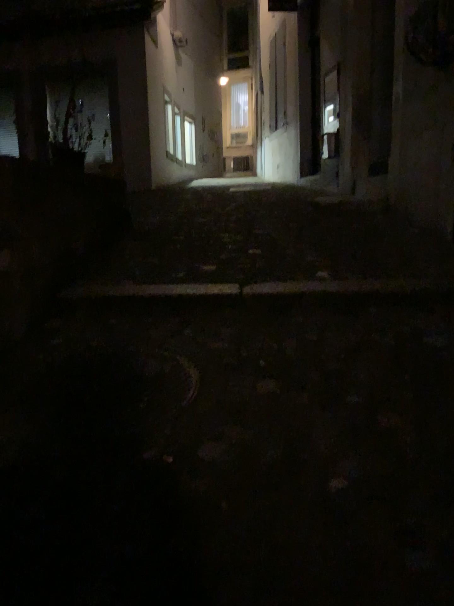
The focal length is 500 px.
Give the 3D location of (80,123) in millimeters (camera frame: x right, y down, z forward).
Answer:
(-1272, -1512, 4391)

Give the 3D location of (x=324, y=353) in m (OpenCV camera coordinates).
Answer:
(0.45, 0.26, 2.31)

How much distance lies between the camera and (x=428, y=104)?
4.10 metres

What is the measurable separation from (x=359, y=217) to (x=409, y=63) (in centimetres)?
136

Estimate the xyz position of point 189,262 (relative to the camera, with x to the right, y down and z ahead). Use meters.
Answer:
(-0.26, -0.24, 3.55)

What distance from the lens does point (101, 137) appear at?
446 cm

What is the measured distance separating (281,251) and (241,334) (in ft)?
4.93

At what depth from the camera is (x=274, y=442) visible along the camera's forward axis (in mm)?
1721

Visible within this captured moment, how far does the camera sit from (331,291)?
2996 millimetres

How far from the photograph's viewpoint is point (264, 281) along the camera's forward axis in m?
3.13

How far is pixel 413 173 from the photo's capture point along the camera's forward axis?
438 cm

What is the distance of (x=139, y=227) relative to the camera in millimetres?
4566

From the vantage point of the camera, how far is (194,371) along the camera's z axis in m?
2.17

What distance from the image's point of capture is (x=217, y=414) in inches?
73.8
